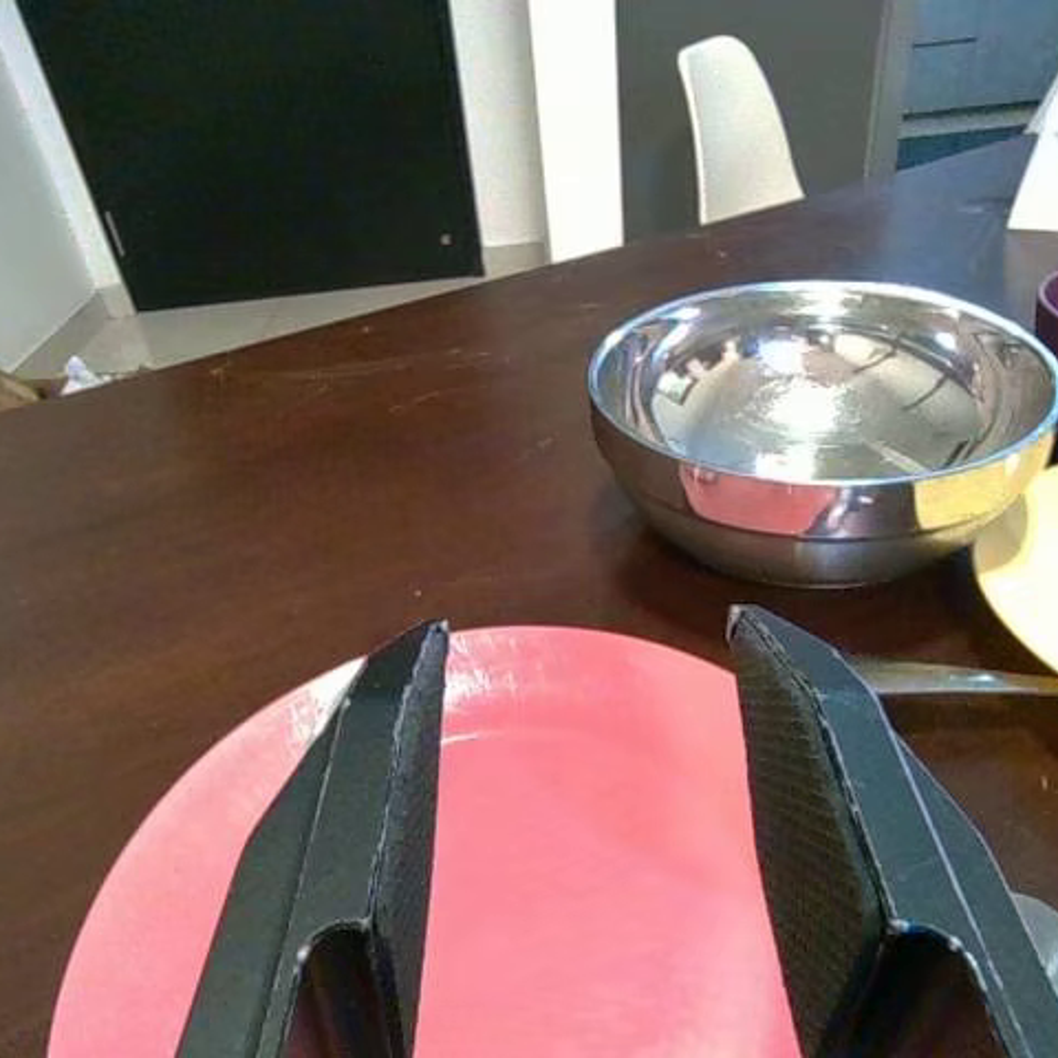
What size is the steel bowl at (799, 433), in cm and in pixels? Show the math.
Real size ≈ 14.7 cm
Endpoints: (596, 433), (1052, 433)
Size in the image = 1052 − 596 = 456 px
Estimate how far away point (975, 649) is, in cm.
29.7
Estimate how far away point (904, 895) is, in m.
0.066
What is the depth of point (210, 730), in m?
0.305
